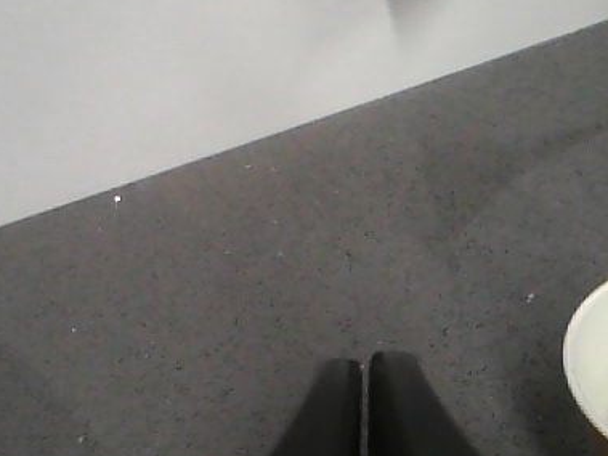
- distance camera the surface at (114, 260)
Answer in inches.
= 22.3
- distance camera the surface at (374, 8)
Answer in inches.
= 23.9
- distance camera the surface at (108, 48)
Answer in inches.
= 23.2
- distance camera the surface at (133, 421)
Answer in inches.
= 17.8
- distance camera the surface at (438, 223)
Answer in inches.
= 20.0
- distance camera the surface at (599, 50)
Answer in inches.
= 24.0
